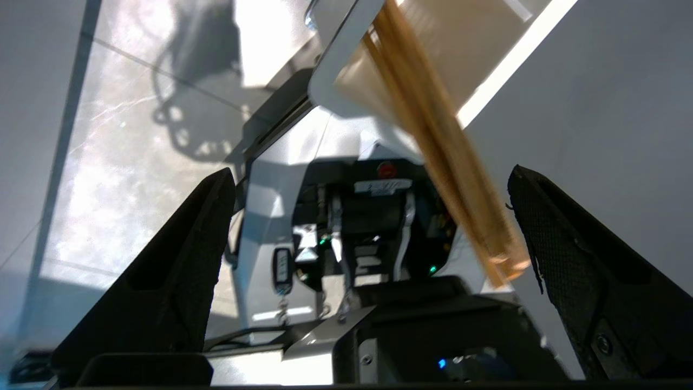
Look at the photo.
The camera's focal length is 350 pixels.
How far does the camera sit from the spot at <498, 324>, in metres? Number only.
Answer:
0.367
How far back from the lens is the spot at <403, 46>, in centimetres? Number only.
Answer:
19.0
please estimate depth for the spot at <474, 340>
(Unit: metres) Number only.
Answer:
0.350
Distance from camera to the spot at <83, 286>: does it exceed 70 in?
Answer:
No.
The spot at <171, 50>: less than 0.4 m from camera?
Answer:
No.
